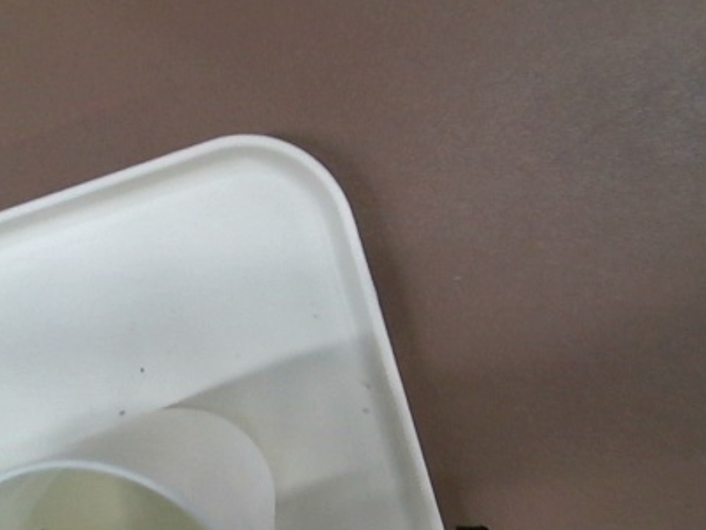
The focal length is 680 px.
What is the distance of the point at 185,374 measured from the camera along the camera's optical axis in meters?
0.21

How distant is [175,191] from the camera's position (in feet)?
0.68

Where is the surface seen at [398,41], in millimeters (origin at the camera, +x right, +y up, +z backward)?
(13, 66, -207)

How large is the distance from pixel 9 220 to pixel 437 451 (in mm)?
152

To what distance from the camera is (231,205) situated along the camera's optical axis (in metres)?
0.21

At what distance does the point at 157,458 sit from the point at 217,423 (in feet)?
0.13

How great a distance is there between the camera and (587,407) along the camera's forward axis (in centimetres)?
21.0

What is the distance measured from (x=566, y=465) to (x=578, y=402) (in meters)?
0.02

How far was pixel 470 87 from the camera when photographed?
207 millimetres

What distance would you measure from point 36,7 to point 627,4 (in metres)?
0.18

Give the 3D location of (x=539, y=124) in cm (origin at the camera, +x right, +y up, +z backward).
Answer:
(5.4, 4.1, -20.7)

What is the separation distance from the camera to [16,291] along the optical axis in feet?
0.69

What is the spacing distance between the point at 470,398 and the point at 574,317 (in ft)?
0.13

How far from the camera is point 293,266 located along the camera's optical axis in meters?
0.21

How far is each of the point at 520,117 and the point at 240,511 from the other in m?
0.14

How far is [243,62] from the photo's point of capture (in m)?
0.21

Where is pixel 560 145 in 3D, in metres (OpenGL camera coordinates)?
(0.061, 0.035, -0.207)

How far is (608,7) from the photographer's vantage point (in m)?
0.20
